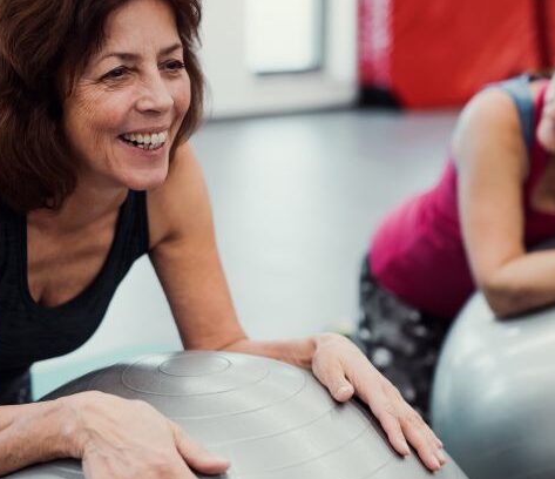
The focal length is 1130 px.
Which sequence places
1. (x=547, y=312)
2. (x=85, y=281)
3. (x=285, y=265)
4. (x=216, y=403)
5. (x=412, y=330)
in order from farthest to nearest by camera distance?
1. (x=285, y=265)
2. (x=412, y=330)
3. (x=547, y=312)
4. (x=85, y=281)
5. (x=216, y=403)

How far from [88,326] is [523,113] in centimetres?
85

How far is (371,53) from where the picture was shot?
7.57 m

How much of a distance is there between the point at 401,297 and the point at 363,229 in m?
1.99

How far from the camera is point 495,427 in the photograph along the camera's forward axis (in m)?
1.64

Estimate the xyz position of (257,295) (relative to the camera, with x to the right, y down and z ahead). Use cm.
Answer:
(-6, 17, 341)

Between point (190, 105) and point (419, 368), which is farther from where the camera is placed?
point (419, 368)

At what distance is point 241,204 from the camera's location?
4585 mm

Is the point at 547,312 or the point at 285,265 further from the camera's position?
the point at 285,265

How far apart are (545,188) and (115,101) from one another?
97 cm

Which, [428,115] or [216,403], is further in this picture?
[428,115]

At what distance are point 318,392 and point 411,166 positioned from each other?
14.0 feet

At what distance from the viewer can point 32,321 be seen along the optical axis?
1380mm

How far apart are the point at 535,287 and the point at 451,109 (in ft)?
19.7

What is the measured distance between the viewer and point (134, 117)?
1.25m

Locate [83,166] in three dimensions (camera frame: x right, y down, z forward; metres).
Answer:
(-0.23, -0.09, 1.32)

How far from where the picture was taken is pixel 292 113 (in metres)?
7.45

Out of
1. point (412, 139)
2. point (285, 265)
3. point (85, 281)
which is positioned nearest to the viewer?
point (85, 281)

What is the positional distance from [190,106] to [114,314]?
1.98 metres

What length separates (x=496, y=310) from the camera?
1.80 meters

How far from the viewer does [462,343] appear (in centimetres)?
183

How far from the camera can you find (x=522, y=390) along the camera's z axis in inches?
63.7

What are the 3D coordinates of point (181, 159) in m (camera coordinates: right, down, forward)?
(-0.13, -0.11, 1.47)
